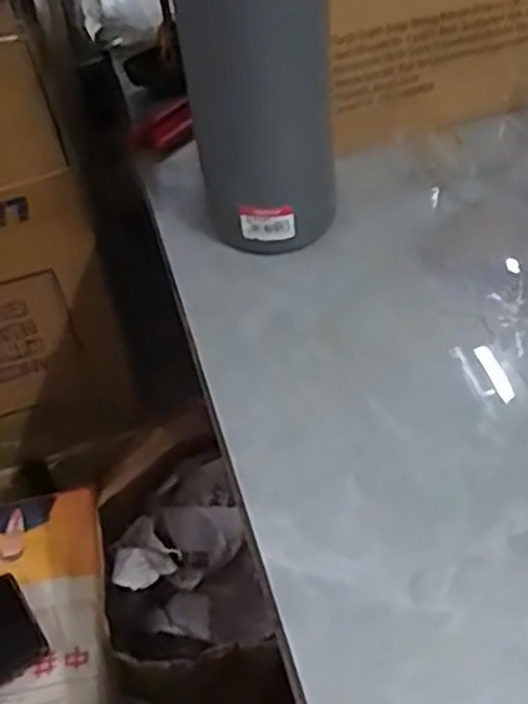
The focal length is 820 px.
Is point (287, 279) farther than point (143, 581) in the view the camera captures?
No

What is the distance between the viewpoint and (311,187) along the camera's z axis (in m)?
0.510

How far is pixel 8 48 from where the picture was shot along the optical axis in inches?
21.33

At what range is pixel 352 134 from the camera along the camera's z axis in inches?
22.86

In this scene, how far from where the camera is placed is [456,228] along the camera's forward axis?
53.0 cm

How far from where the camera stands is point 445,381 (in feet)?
1.454

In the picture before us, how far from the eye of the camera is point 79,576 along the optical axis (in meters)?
0.697

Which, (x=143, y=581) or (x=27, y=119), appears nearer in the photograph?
(x=27, y=119)

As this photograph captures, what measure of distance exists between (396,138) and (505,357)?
8.64 inches

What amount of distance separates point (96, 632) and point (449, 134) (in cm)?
47.0

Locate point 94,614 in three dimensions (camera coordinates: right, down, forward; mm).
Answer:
(-130, 208, 679)

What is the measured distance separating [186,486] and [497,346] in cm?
39.9

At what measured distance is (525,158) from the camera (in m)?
0.558

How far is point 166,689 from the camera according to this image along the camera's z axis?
0.679 m

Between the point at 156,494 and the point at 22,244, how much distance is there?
0.249 meters

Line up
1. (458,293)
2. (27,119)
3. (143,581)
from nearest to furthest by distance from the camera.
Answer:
1. (458,293)
2. (27,119)
3. (143,581)

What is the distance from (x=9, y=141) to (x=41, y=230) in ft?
0.278

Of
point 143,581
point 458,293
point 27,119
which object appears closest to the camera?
point 458,293

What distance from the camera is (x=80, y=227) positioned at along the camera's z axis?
26.24 inches

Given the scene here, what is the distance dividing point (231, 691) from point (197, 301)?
0.373m

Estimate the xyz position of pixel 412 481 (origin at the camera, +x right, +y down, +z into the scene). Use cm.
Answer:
(7.6, 6.5, 40.7)

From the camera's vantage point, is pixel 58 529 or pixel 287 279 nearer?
pixel 287 279

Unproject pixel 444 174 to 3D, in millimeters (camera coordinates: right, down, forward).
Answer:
(126, -124, 557)
